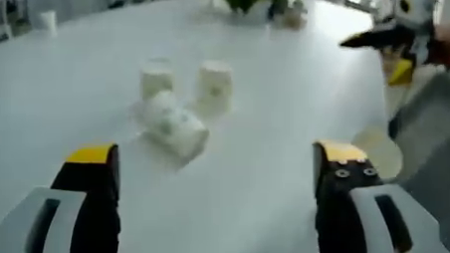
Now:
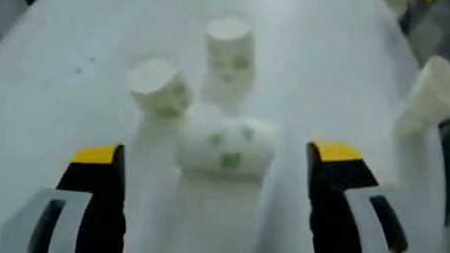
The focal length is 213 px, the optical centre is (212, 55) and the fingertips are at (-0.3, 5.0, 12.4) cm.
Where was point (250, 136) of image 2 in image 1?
[185, 120]
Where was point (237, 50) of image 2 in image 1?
[215, 81]
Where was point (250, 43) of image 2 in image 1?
[227, 81]
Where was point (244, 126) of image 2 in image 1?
[185, 114]
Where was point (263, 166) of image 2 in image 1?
[188, 150]
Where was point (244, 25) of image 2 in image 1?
[227, 68]
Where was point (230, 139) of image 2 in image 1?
[173, 116]
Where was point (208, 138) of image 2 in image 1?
[162, 109]
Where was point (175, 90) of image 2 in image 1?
[165, 84]
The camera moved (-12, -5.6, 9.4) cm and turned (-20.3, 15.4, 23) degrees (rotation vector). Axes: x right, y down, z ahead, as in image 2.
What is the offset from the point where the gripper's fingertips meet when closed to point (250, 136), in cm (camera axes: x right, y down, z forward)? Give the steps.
Match in image 1: (185, 120)
Lens distortion: small
Without the rotation = (185, 120) rotated by (20.3, -15.4, -23) degrees = (141, 63)
Disparity in x = 141 - 250 = -109 px
Pixels from centre = 141 - 212 = -71 px
Depth = (focal length * move right - pixels from centre * move ahead) / disparity = (213 * (-12) - (-71) * 9.4) / (-109) = (-2556 - (-667.4)) / (-109) = -1888.6 / (-109) = 17.3 cm
Right of the camera ≈ 3.3 cm
Down from the camera ≈ 7.0 cm
From the fingertips = (right, down, depth) - fingertips = (3.3, 7.0, 17.3) - (-0.3, 5.0, 12.4) = (3.6, 2.0, 4.9) cm
Between the fingers? no
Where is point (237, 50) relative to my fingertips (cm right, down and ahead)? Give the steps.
Match in image 1: (215, 81)
Lens distortion: small
Without the rotation = (215, 81) rotated by (20.3, -15.4, -23) degrees = (152, 14)
Disparity in x = 152 - 237 = -85 px
Pixels from centre = 152 - 212 = -60 px
Depth = (focal length * move right - pixels from centre * move ahead) / disparity = (213 * (-12) - (-60) * 9.4) / (-85) = (-2556 - (-564)) / (-85) = -1992 / (-85) = 23.4 cm
Right of the camera = (x - centre x) * depth / focal length = (237 - 212) * 23.4 / 213 = 2.7 cm
Down from the camera = (y - centre y) * depth / focal length = (50 - 55) * 23.4 / 213 = -0.5 cm
From the fingertips = (right, down, depth) - fingertips = (2.7, -0.5, 23.4) - (-0.3, 5.0, 12.4) = (3.0, -5.5, 11.0) cm
Between the fingers? no
